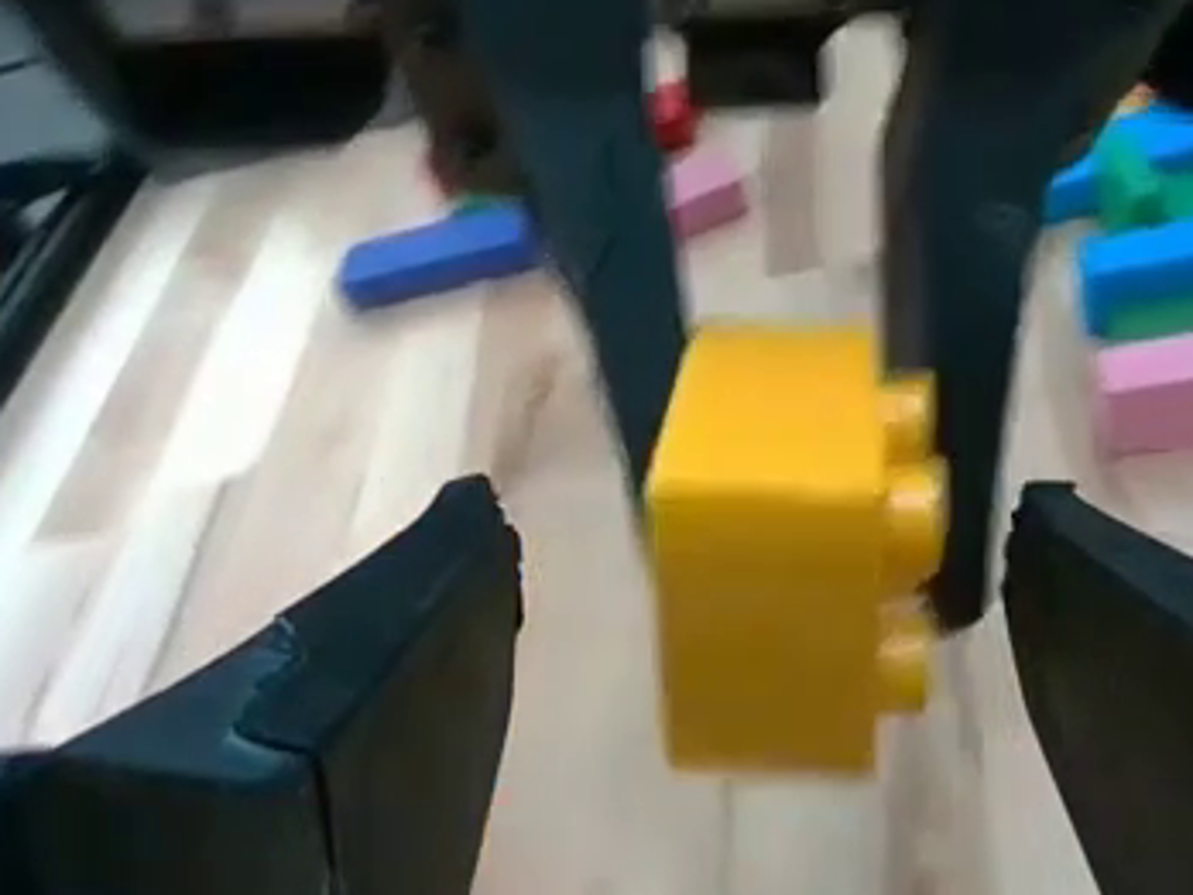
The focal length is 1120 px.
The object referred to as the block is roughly 4.0 cm long.
